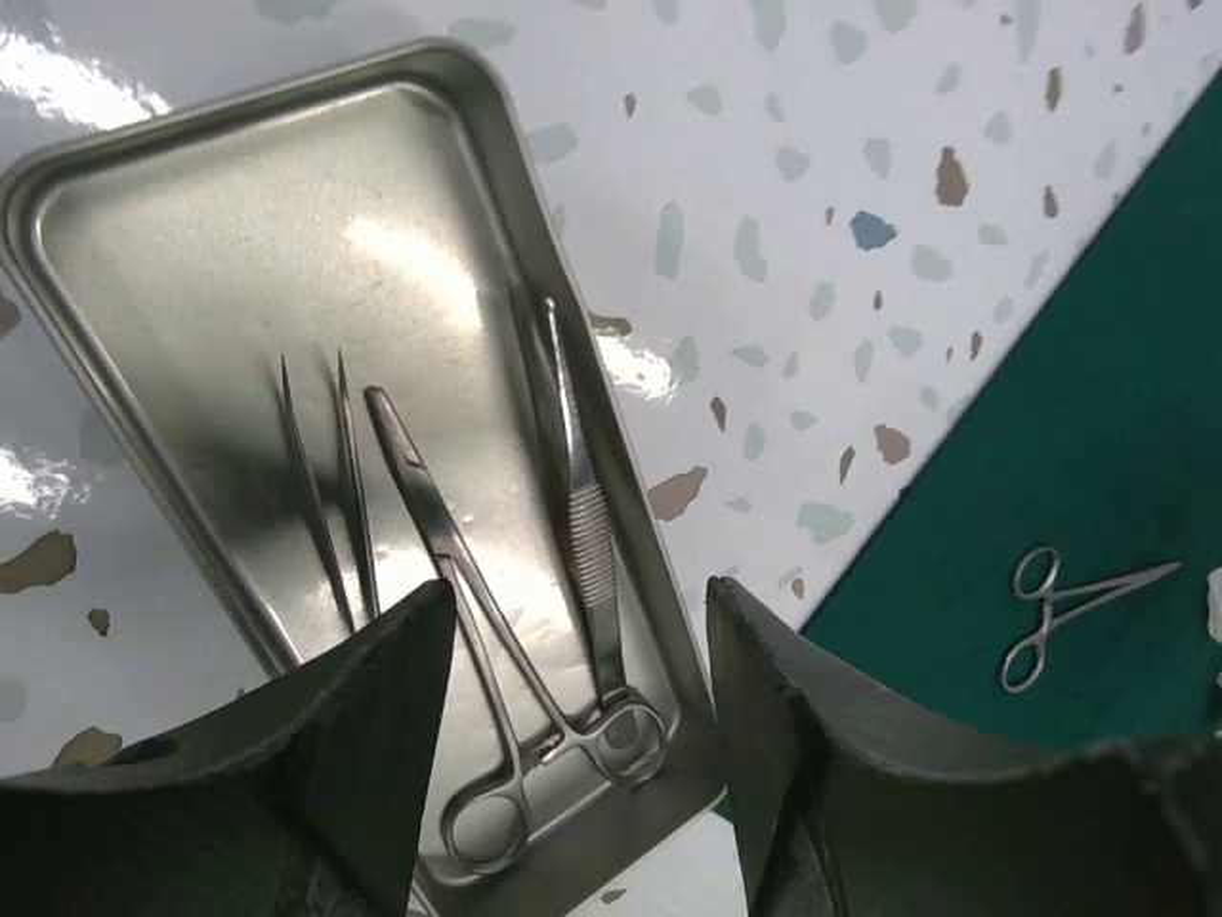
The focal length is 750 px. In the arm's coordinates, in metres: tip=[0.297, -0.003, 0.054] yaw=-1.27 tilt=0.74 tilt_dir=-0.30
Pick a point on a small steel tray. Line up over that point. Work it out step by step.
Small steel tray: at (354, 209)
Spot straight below the gripper: (499, 517)
Gap right in the image ≈ -0.031 m
Gap up in the image ≈ 0.073 m
Image right, in the arm's axes = (cos(yaw), sin(yaw)) = (cos(-1.27), sin(-1.27)) = (0.296, -0.955)
Image up, in the arm's axes = (-sin(yaw), cos(yaw)) = (0.955, 0.296)
Move = gap right × image right + gap up × image up = -0.031 × (0.296, -0.955) + 0.073 × (0.955, 0.296) = (0.061, 0.051) m
New position = tip + move = (0.297, -0.003) + (0.061, 0.051) = (0.358, 0.048) m
Distance to move = √(0.061² + 0.051²) = 0.080 m
Lined up already (within 0.02 m)? 0.080 ≥ 0.02, so no
